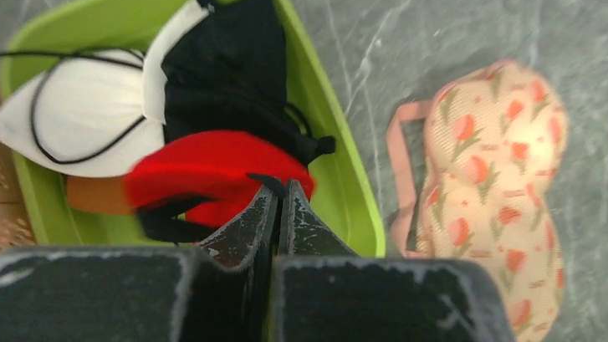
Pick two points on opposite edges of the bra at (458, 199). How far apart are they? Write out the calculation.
Physical size: about 14.9 cm
Opposite edges: (398, 198), (545, 201)
Size in the image = sqrt((545 - 398)^2 + (201 - 198)^2) = 147 px
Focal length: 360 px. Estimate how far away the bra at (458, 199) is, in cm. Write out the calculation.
Distance = focal length * physical size / size in the image = 360 * 14.9 / 147 = 36.5 cm
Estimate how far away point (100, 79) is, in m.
0.338
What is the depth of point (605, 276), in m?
0.414
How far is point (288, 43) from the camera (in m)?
0.375
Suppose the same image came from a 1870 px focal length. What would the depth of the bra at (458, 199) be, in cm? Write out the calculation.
Distance = focal length * physical size / size in the image = 1870 * 14.9 / 147 = 189.5 cm
